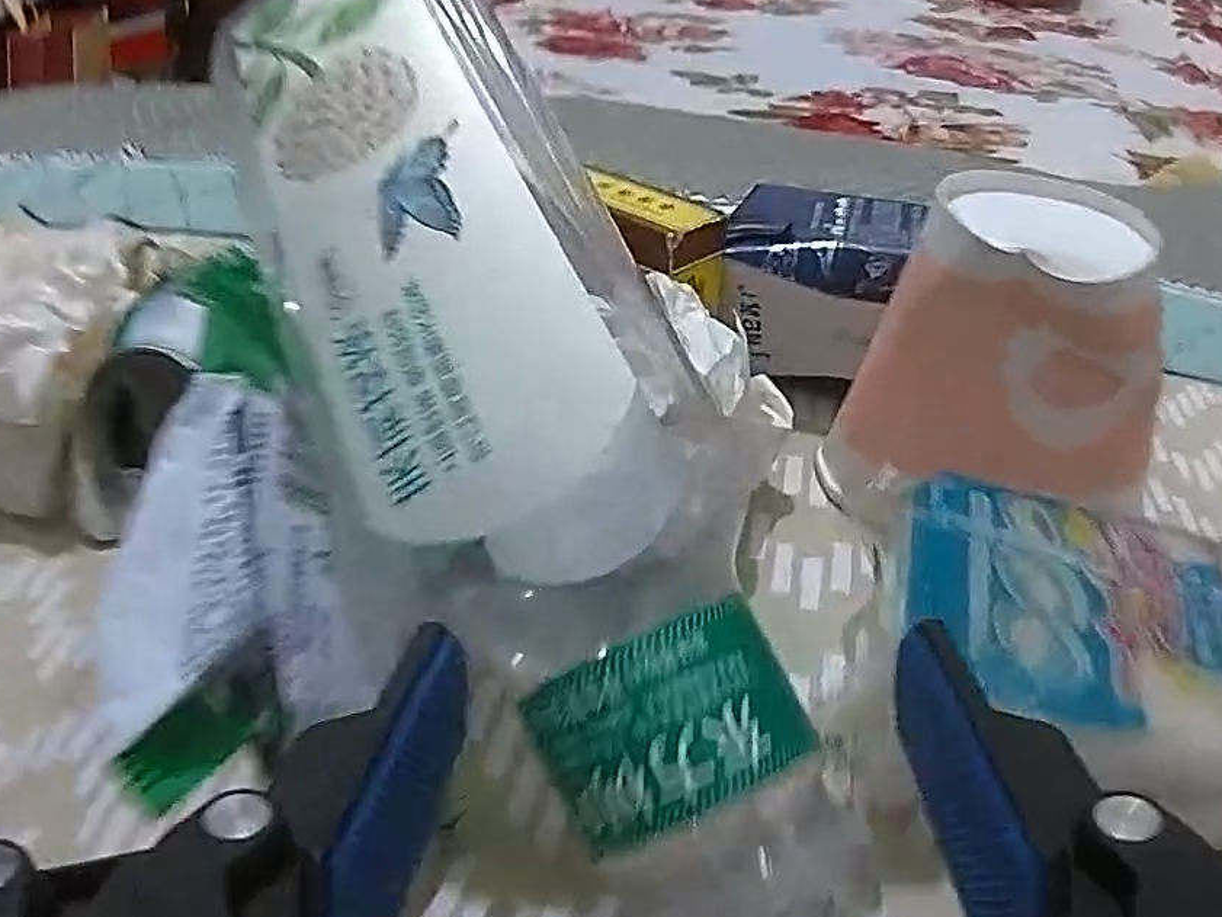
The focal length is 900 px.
If the dark carton at (810, 268) were pushed directly toward the centre of the photo, which way would it move in the image, left or right?
Answer:
Left
If a robot told to pick up whichever of the upturned pink paper cup or the white label at (446, 253) is on the left grabbed the wrong one, which did it grab?
Answer:
The upturned pink paper cup
Would it be wrong to deny that the white label at (446, 253) is to the right of the upturned pink paper cup, from the camera's perspective?
Answer:
No
Would a robot be mistaken if it reported that the blue tissue pack appears right of the green label at (679, 776) in the camera image?
Answer:
No
If this picture were rotated 90 degrees counterclockwise, which of the blue tissue pack or the white label at (446, 253) would be further left?
Answer:
The white label
From the camera's perspective, is 'to the right of the blue tissue pack' a wrong description of where the green label at (679, 776) is?
Answer:
Yes
